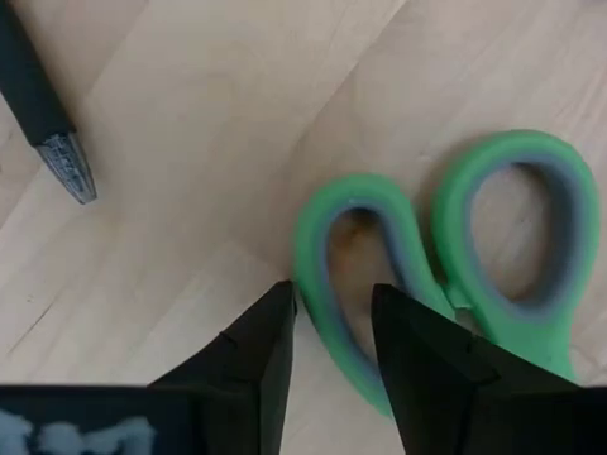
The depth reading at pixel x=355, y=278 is 10.7 cm.
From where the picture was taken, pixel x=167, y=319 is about 10.8 cm away.
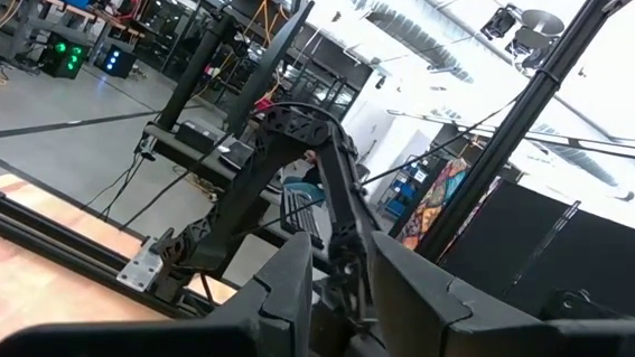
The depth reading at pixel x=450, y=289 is 7.1 cm.
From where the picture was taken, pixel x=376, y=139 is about 508.4 cm away.
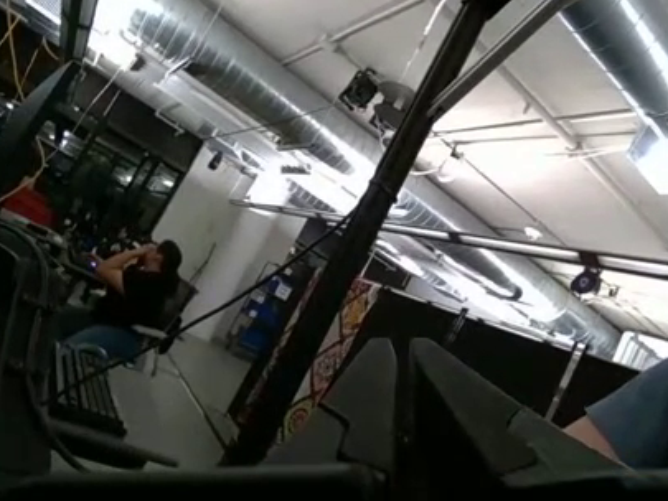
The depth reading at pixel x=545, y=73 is 297.0 cm.
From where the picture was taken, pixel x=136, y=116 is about 510.7 cm away.
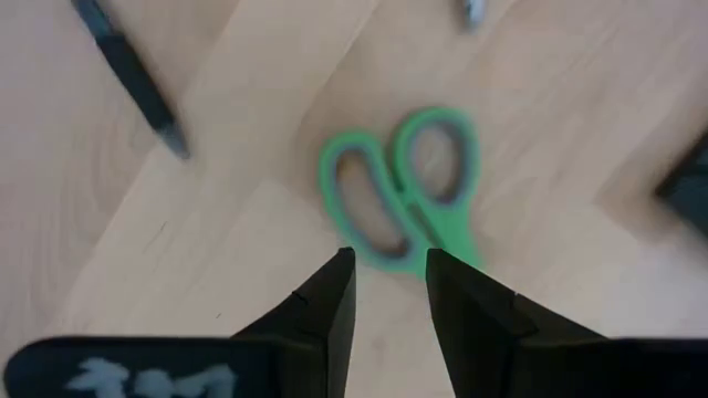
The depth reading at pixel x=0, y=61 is 14.6 cm.
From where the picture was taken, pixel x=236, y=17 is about 14.8 cm away.
